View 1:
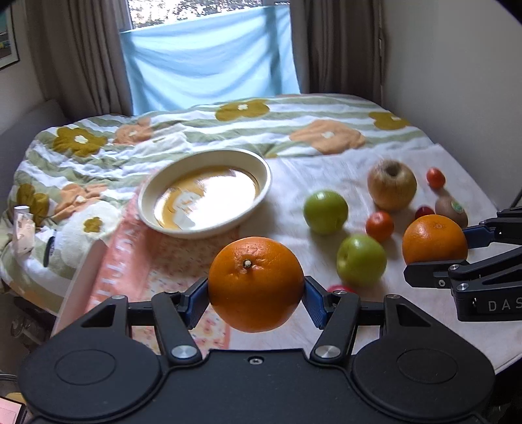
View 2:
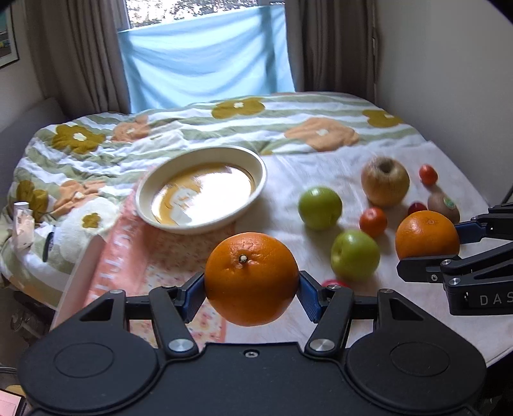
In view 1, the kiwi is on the right.
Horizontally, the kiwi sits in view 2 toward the right.
